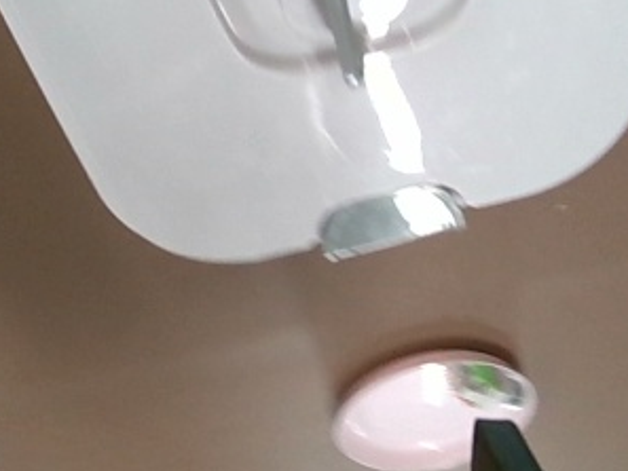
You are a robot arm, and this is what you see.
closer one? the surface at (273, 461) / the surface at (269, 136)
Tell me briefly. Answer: Closer: the surface at (269, 136)
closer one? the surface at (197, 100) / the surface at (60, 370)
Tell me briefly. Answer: Closer: the surface at (197, 100)
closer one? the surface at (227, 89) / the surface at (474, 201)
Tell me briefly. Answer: Closer: the surface at (227, 89)
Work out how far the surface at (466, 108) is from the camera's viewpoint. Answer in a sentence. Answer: The camera is 331 millimetres from the surface at (466, 108).
